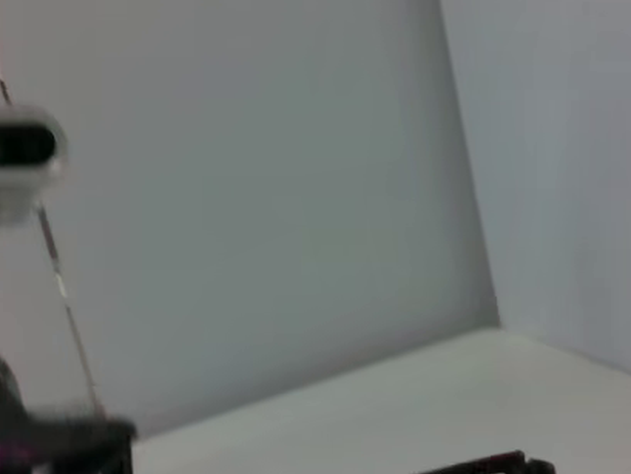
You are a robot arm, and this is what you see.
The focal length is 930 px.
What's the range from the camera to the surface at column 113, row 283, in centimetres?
76.2 centimetres.
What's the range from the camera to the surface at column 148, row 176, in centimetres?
76.3 centimetres.
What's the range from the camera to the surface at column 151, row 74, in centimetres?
75.4 centimetres.
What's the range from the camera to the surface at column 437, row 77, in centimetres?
86.1 centimetres.
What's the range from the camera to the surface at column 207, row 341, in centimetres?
80.2 centimetres.
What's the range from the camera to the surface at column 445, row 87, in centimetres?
86.6 centimetres.
